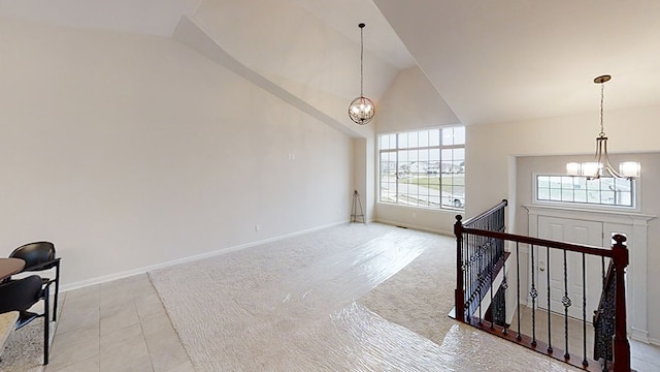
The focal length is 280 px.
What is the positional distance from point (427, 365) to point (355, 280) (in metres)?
1.72

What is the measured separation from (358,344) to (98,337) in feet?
8.20

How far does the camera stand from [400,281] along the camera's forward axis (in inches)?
153

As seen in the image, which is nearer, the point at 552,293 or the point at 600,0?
the point at 600,0

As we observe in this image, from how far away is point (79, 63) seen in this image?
369cm

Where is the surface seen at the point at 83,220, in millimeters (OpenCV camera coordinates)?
(-3331, 466, 3777)

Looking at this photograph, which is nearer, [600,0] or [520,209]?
[600,0]

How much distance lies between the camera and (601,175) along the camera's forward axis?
4.52 meters

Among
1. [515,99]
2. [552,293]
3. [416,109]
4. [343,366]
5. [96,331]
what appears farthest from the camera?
[416,109]

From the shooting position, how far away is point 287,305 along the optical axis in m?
3.28

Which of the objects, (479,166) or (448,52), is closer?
(448,52)

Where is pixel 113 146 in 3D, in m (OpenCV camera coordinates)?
(-3.06, -0.56, 3.97)

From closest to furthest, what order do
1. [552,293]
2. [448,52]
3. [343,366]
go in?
1. [343,366]
2. [448,52]
3. [552,293]

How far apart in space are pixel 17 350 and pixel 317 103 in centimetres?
547

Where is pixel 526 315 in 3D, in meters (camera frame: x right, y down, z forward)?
(3.76, 2.48, 5.37)

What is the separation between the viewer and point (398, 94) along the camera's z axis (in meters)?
7.13

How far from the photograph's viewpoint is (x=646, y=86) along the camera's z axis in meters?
3.48

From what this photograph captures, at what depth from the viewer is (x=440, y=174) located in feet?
22.1

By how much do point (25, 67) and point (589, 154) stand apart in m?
8.21

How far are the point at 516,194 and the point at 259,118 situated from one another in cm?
528

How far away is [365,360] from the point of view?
7.74ft

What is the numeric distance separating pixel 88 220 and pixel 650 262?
8.37 metres

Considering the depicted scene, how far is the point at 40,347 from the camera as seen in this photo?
8.23ft
